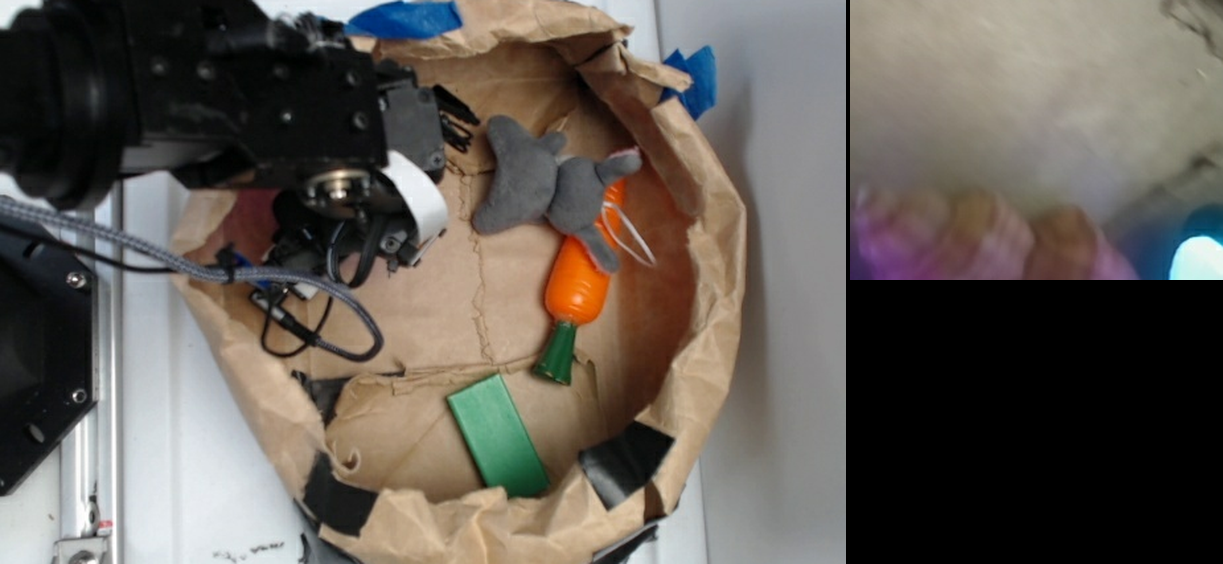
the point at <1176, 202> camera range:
87 mm
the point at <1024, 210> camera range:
83 mm
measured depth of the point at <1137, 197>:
86 mm
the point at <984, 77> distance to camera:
78 mm
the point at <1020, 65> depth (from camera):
79 mm
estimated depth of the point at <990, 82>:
78 mm
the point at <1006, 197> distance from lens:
82 mm
